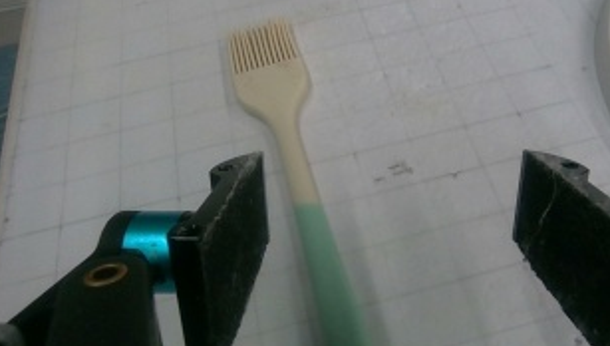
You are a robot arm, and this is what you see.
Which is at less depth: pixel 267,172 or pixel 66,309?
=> pixel 66,309
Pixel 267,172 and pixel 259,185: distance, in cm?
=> 7.7 centimetres
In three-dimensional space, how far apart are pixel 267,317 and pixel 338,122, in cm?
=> 8.2 centimetres
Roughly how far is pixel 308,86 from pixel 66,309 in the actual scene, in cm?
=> 14.7 centimetres
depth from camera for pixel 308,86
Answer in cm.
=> 19.3 centimetres
